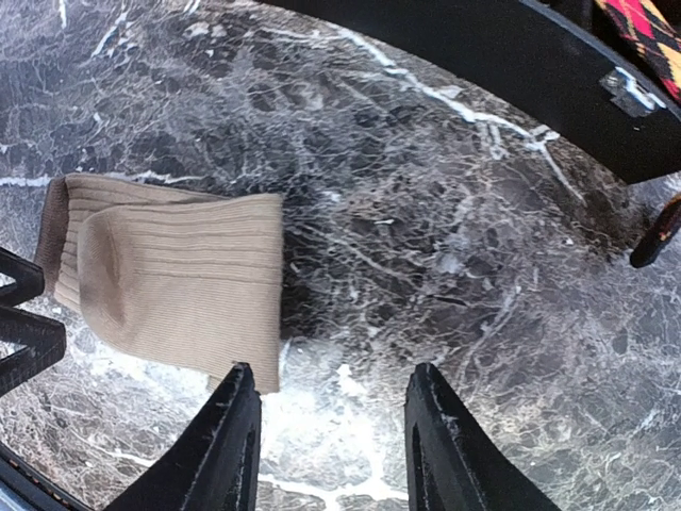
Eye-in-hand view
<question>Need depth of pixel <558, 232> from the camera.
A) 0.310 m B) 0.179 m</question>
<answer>B) 0.179 m</answer>
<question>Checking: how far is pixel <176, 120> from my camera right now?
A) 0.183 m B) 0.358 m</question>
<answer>A) 0.183 m</answer>
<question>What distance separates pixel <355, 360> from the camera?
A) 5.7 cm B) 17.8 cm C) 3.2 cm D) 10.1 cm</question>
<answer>B) 17.8 cm</answer>
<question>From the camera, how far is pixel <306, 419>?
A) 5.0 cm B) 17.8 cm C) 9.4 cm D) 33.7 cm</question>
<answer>B) 17.8 cm</answer>
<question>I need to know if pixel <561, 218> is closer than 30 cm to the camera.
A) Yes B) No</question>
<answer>A) Yes</answer>
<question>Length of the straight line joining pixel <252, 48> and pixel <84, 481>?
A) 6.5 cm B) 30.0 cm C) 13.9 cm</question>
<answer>B) 30.0 cm</answer>
